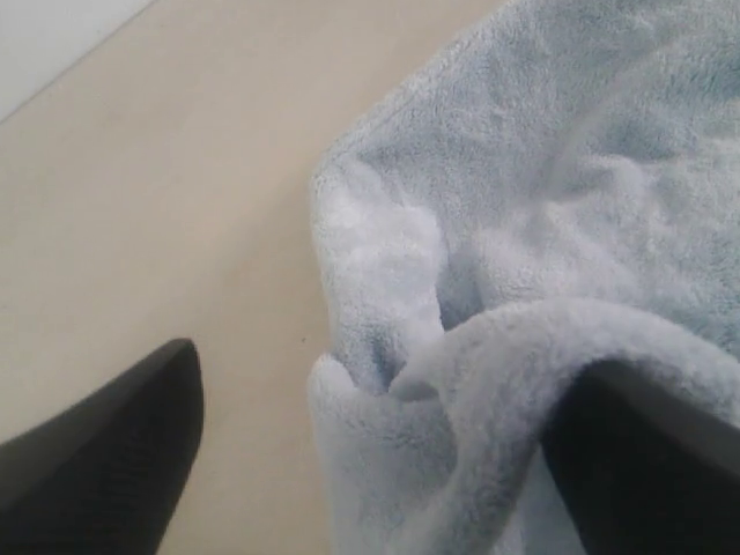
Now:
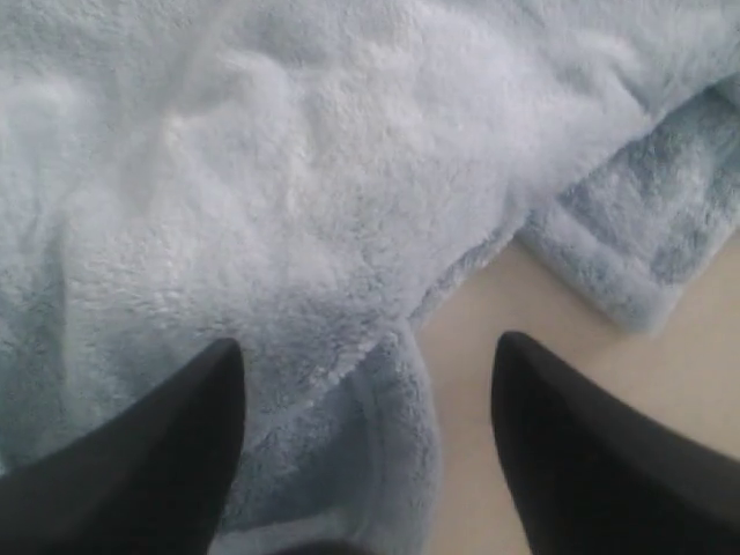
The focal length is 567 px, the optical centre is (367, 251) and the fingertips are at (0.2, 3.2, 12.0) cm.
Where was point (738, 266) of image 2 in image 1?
out of view
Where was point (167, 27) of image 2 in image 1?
[537, 137]
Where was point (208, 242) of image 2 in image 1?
[586, 273]
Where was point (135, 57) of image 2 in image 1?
[513, 159]
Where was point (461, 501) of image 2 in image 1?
out of view
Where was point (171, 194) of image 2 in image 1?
[556, 249]
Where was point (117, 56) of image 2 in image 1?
[499, 158]
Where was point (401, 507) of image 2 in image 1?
out of view
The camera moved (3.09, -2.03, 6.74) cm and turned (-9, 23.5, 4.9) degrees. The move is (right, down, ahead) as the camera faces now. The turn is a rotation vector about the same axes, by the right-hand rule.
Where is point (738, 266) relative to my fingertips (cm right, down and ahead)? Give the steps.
Match in image 1: out of view, so can't triangulate
Depth by eye ≈ 19.8 cm
Right of the camera ≈ 12.8 cm
Down from the camera ≈ 0.5 cm
Offset = (right, down, depth) - fingertips = (12.8, 0.5, 19.8) - (0.2, 3.2, 12.0) = (12.6, -2.7, 7.8) cm
Would closing now pinch that exact spot? no
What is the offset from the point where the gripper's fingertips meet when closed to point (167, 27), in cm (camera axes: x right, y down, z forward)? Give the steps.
Match in image 1: (537, 137)
Lens distortion: small
With the camera's turn undone = (537, 137) rotated by (9, -23.5, -4.9) degrees = (287, 40)
Shift in x = 287 - 167 = 120 px
Pixels from centre = 287 - 367 = -80 px
Depth = (focal length · move right - pixels from centre · move ahead) / shift = (567 · 3.09 - (-80) · 6.74) / 120 = (1752.03 - (-539.2)) / 120 = 2291.23 / 120 = 19.1 cm
Right of the camera = (x - centre x) · depth / focal length = (167 - 367) · 19.1 / 567 = -6.7 cm
Down from the camera = (y - centre y) · depth / focal length = (27 - 251) · 19.1 / 567 = -7.5 cm
Offset = (right, down, depth) - fingertips = (-6.7, -7.5, 19.1) - (0.2, 3.2, 12.0) = (-6.9, -10.7, 7.1) cm
Would closing now pinch that exact spot? no
